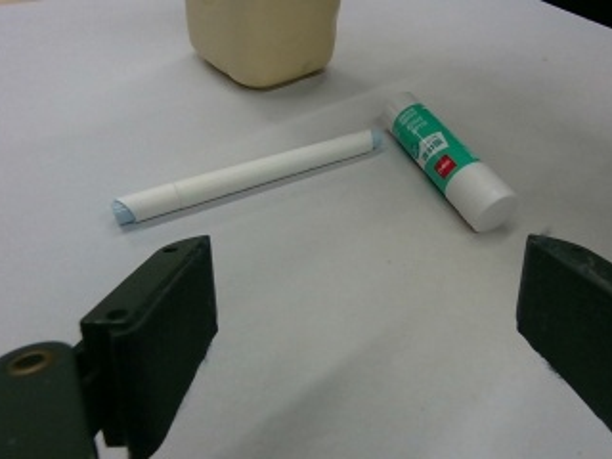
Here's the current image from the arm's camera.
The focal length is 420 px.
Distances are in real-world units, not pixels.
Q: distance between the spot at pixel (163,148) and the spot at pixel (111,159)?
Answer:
~2.6 centimetres
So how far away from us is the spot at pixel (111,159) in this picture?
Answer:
~22.3 centimetres
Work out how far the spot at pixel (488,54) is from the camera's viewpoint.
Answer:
~35.8 centimetres
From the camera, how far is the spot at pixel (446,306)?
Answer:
~17.5 centimetres
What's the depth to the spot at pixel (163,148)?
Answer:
~23.3 centimetres
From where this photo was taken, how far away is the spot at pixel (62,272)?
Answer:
~17.4 centimetres
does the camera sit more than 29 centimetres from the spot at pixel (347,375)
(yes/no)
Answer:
no
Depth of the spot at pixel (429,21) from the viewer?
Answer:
~39.6 centimetres
